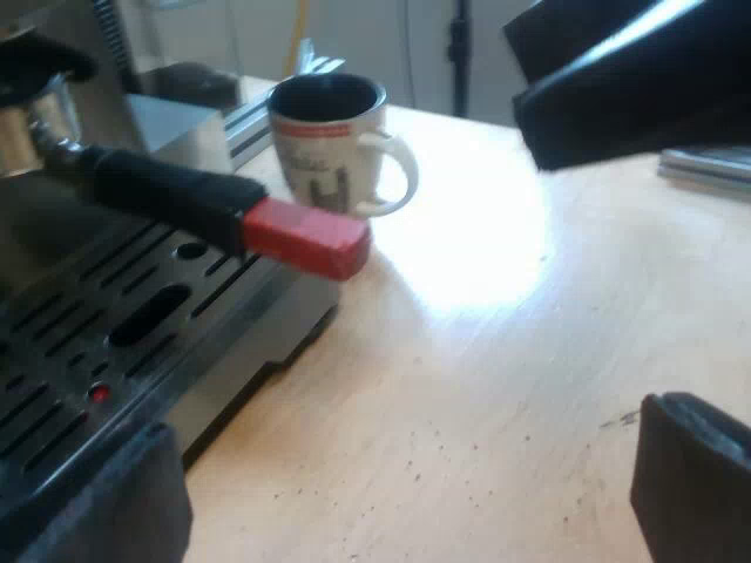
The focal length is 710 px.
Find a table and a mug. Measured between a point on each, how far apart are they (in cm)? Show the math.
Table: pixel (493, 388), depth ≈ 40.3 cm
Mug: pixel (333, 146), depth ≈ 46.1 cm
Offset across the image ≈ 17.7 cm
Depth offset = 46.1 − 40.3 = 5.8 cm
Straight-line distance = √(offset across the image² + depth offset²) = √(17.7² + 5.8²) = 18.6 cm
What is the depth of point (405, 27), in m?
1.099
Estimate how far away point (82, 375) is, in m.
0.341
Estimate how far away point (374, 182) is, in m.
0.503
